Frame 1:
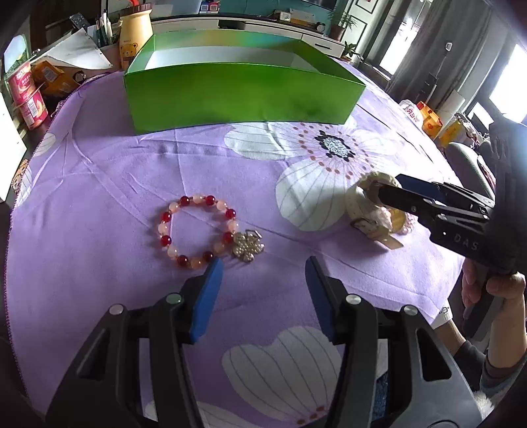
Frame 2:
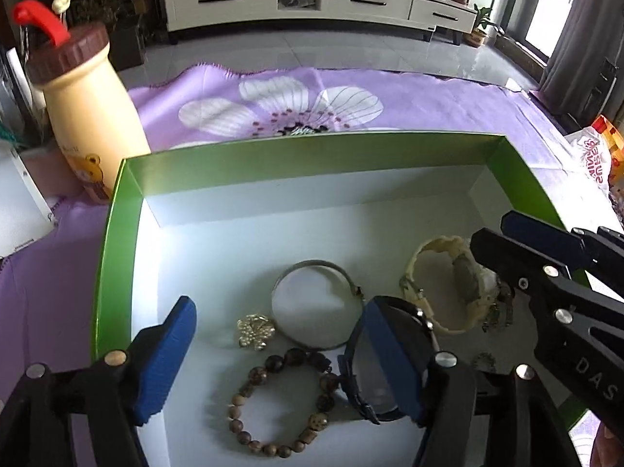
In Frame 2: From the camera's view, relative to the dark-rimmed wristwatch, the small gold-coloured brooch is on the left.
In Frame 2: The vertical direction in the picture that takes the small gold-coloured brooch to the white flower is up.
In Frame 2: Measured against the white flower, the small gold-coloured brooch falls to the left in the image.
